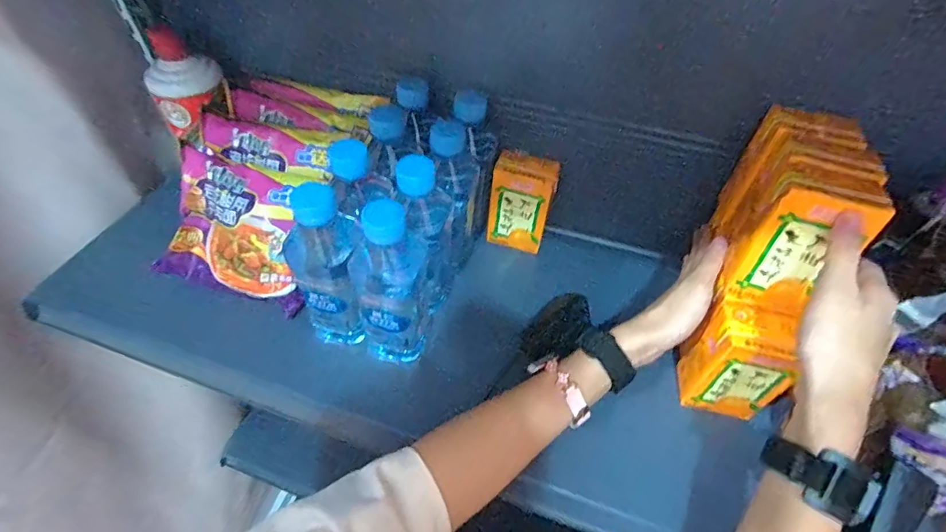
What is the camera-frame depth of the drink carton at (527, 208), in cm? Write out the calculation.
Edge pixels: (531, 155), (506, 246)
Physical span across the view ≈ 10.8 cm
Apparent span = sqrt((531 - 506)^2 + (246 - 155)^2) = 94 px
Focal length ≈ 450 px
Depth = focal length * physical span / apparent span = 450 * 10.8 / 94 = 51.7 cm
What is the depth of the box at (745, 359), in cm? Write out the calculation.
Edge pixels: (677, 362), (797, 362)
Physical span across the view ≈ 10.6 cm
Apparent span = 797 - 677 = 120 px
Depth = focal length * physical span / apparent span = 450 * 10.6 / 120 = 39.8 cm
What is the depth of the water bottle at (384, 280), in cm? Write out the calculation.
Edge pixels: (386, 198), (391, 362)
Physical span across the view ≈ 14.5 cm
Apparent span = sqrt((391 - 386)^2 + (362 - 198)^2) = 164 px
Depth = focal length * physical span / apparent span = 450 * 14.5 / 164 = 39.8 cm
